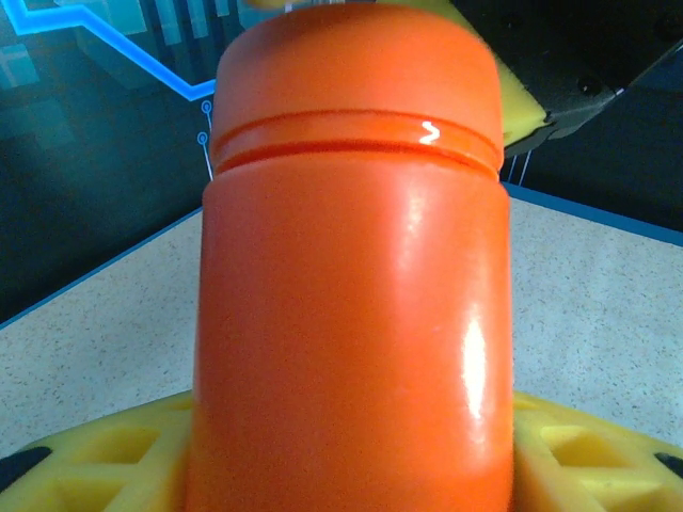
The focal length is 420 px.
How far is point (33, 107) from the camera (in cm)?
40.6
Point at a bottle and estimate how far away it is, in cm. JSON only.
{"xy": [352, 300], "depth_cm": 4.9}
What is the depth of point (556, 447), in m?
0.065
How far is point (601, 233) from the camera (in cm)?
55.3
